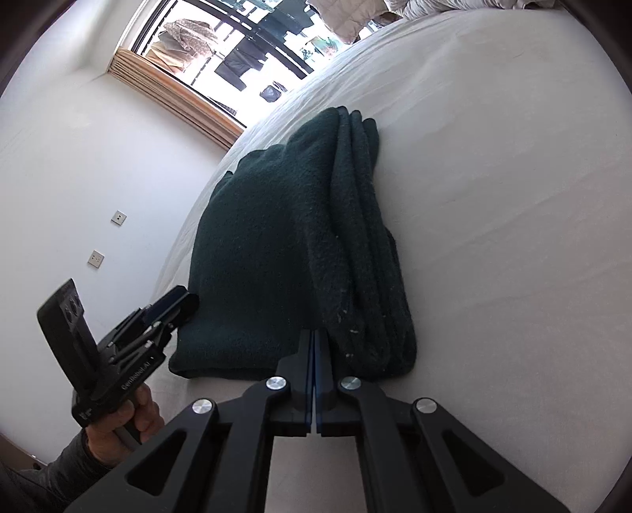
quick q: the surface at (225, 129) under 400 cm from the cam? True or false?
True

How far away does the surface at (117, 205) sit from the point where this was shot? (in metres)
That's 1.170 m.

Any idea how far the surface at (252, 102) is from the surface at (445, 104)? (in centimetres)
About 370.9 cm.

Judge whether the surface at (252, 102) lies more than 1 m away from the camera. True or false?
True

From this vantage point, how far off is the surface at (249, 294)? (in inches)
6.3 in from the camera.

